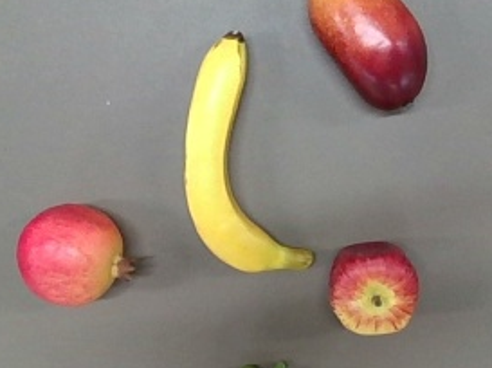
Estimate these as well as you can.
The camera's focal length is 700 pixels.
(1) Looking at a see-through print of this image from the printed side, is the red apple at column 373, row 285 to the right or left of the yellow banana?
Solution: Right.
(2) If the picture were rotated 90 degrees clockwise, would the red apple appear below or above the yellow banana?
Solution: Below.
